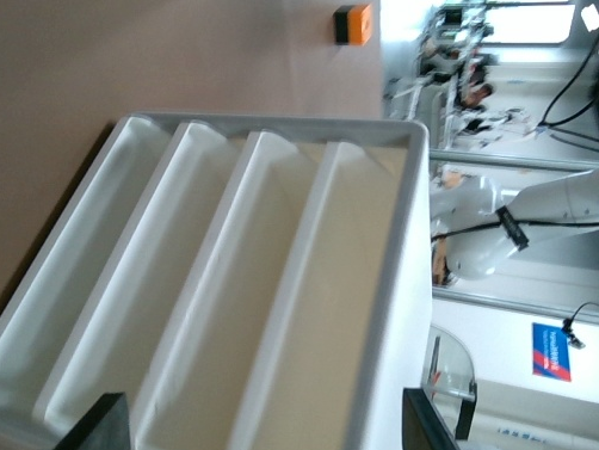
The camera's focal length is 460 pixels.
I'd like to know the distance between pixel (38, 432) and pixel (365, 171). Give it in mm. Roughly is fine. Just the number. 289
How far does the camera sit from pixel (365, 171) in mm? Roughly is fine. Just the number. 367
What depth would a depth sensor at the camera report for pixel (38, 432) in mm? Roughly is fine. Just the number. 289
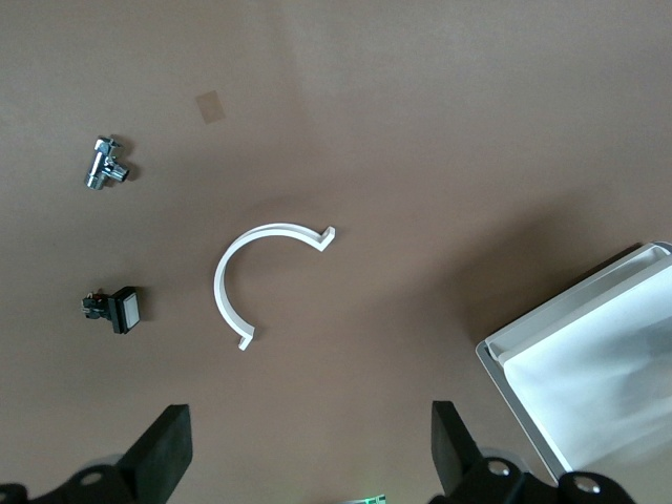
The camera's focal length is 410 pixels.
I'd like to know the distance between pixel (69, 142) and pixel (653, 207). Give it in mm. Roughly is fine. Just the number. 702
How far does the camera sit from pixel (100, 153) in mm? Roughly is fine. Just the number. 437
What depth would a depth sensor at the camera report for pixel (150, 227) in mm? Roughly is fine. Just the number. 482
